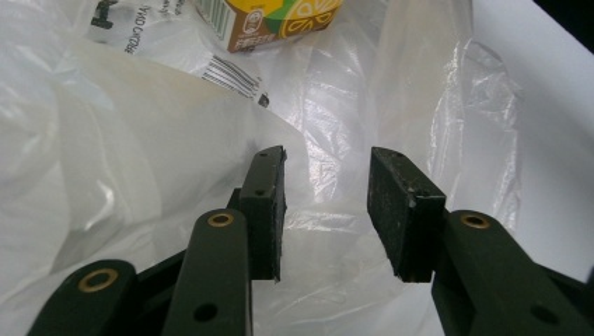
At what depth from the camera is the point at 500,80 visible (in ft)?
0.723

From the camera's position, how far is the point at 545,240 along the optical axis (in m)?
0.168

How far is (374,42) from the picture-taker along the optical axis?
0.170 meters

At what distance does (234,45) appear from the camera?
0.134 meters

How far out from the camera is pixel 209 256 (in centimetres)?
6.3

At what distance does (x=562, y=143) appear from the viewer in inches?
8.34

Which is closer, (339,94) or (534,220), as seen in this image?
(339,94)

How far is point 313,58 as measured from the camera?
0.500 ft

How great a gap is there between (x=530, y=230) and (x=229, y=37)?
0.609ft

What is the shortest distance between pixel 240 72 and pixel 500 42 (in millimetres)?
229

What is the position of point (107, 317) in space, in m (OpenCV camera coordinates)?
(-0.031, 0.024, 0.049)

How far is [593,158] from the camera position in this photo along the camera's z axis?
0.216 m

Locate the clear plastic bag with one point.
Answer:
[139,161]

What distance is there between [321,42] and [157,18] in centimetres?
7.8

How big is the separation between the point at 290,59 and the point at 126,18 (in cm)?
7.0

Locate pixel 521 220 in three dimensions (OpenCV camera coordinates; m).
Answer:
(0.126, 0.029, 0.169)

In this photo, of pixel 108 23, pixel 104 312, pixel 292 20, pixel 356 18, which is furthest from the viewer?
pixel 356 18

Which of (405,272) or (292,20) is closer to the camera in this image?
(405,272)
